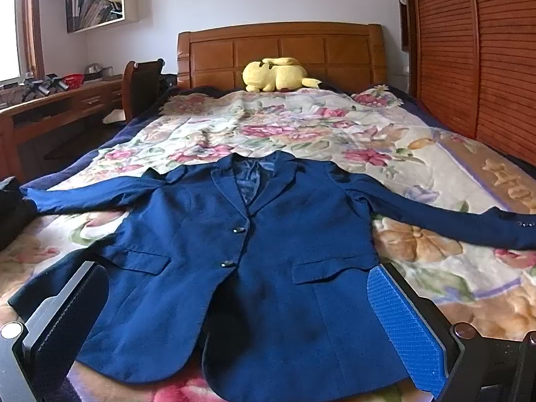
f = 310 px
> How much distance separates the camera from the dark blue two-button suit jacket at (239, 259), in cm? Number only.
44.3
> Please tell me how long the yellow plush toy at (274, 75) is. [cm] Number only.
37.9
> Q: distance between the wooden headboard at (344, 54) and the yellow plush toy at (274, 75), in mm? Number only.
536
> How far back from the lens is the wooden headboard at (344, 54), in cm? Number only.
182.3
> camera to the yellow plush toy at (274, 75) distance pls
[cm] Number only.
172.2
